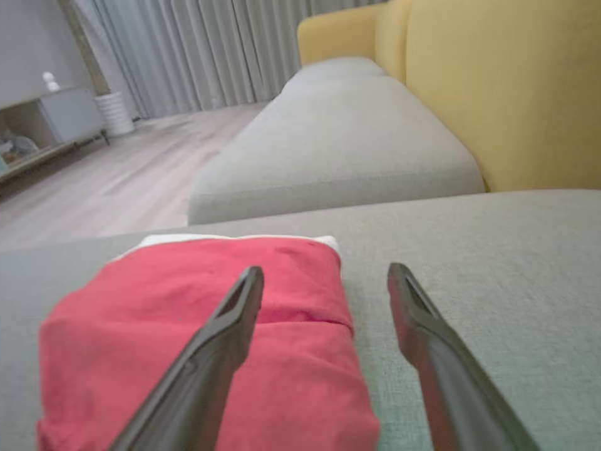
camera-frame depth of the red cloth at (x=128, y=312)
roughly 6.4 inches
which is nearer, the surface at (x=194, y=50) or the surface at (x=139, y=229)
the surface at (x=139, y=229)
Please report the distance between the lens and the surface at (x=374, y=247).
roughly 10.9 inches
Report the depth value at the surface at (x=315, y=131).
roughly 27.0 inches
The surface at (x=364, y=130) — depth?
roughly 25.7 inches
